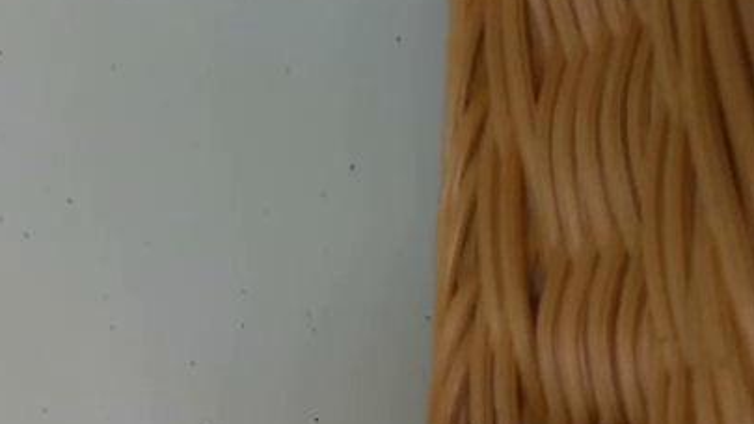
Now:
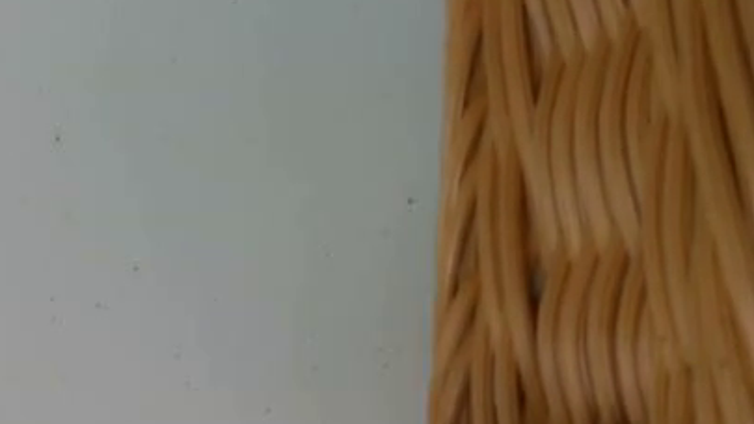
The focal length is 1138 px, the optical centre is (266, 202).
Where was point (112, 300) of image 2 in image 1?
[28, 236]
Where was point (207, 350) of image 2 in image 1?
[124, 300]
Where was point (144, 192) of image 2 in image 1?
[72, 125]
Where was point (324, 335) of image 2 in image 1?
[246, 297]
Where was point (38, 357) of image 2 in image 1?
out of view
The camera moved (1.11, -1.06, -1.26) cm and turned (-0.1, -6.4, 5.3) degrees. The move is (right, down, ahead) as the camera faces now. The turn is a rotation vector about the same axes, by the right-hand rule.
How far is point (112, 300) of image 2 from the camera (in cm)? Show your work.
In image 1: (28, 236)
Lens distortion: small
With the camera's turn undone = (28, 236) rotated by (0.1, 6.4, -5.3) degrees = (162, 249)
Shift in y = 249 − 300 = -51 px
Pixels from centre = 249 − 202 = 47 px
Depth = (focal length × move down − pixels from centre × move ahead) ÷ shift = (1138 × (-1.06) − 47 × (-1.26)) ÷ (-51) = (-1206.28 − (-59.22)) ÷ (-51) = -1147.06 ÷ (-51) = 22.5 cm
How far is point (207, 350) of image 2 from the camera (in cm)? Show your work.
In image 1: (124, 300)
Lens distortion: small
With the camera's turn undone = (124, 300) rotated by (0.1, 6.4, -5.3) degrees = (261, 304)
Shift in x = 261 − 207 = 54 px
Pixels from centre = 261 − 266 = -5 px
Depth = (focal length × move right − pixels from centre × move ahead) ÷ shift = (1138 × 1.11 − (-5) × (-1.26)) ÷ 54 = (1263.18 − 6.3) ÷ 54 = 1256.88 ÷ 54 = 23.3 cm
